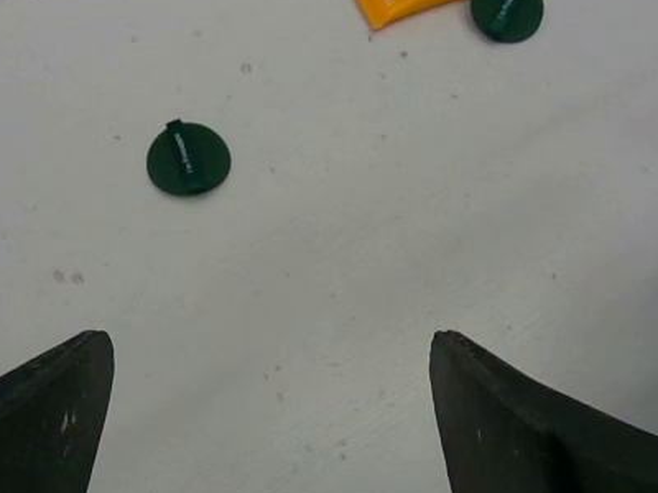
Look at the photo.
Which side of the image centre is crowded by the dark green compact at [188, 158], right or left? Answer: Left
If an object at the centre and the dark green compact were listed from left to right, would the dark green compact be listed after or before the centre object? Answer: Before
